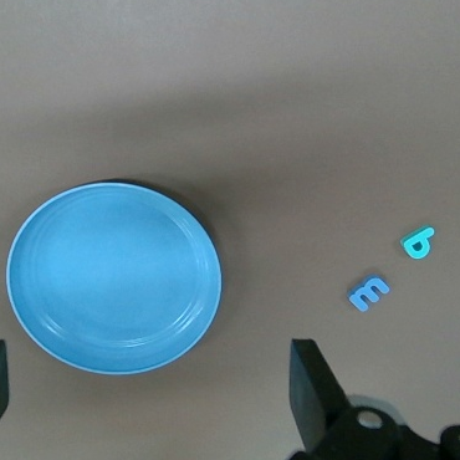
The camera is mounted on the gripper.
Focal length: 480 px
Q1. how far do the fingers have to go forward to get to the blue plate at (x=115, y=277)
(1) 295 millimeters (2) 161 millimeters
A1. 1

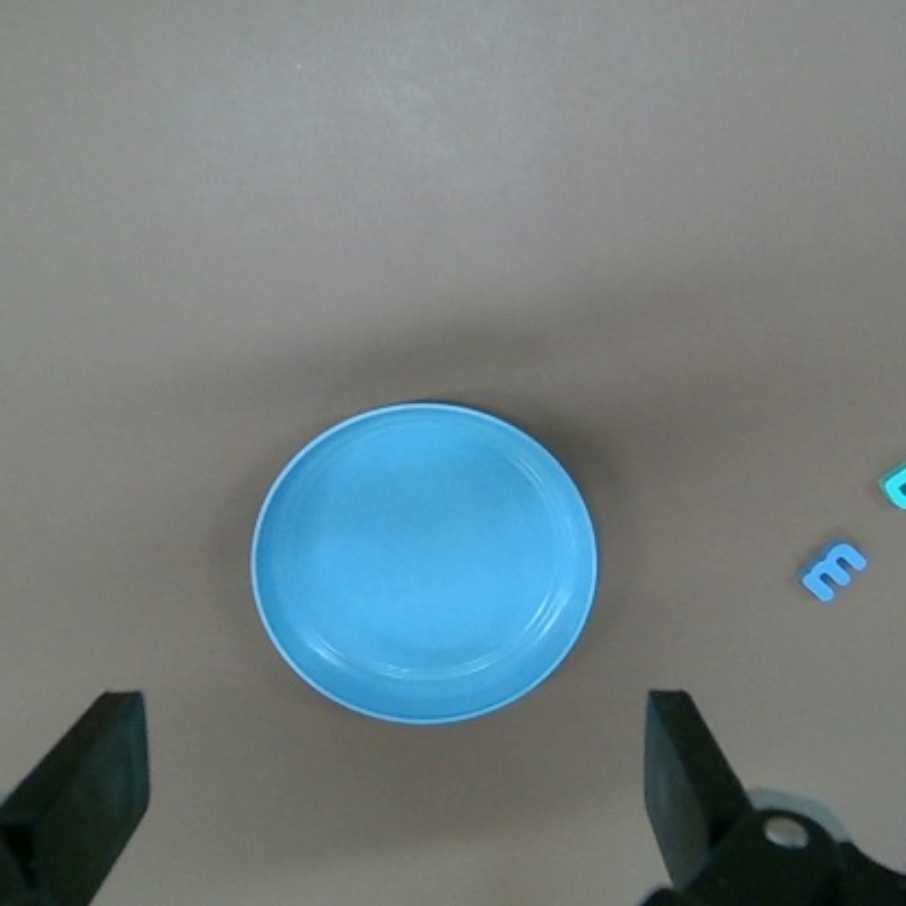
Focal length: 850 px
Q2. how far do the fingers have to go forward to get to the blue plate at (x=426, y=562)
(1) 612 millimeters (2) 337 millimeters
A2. 2

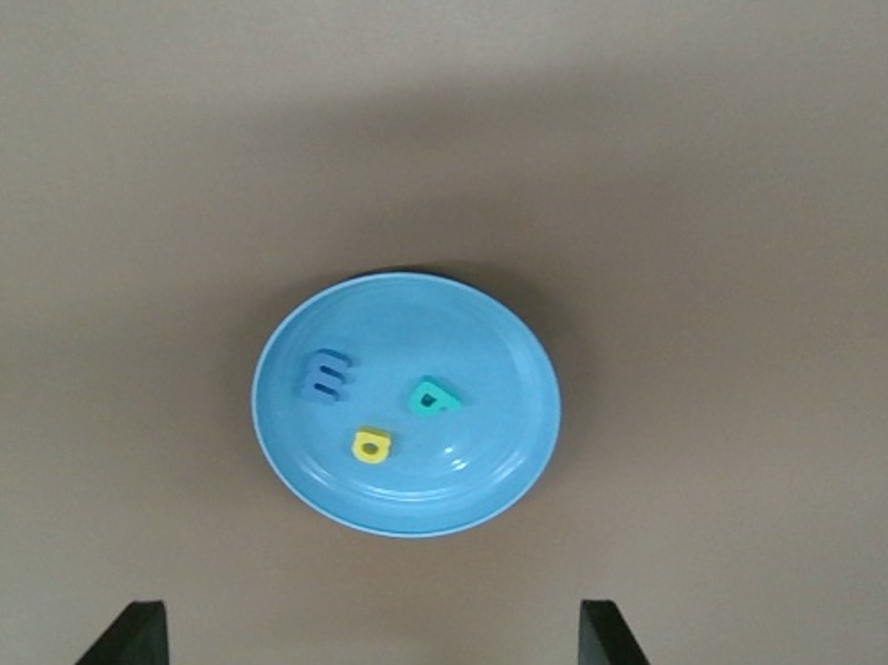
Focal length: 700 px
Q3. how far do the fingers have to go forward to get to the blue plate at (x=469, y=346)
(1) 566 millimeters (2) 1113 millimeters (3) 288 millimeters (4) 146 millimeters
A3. 3

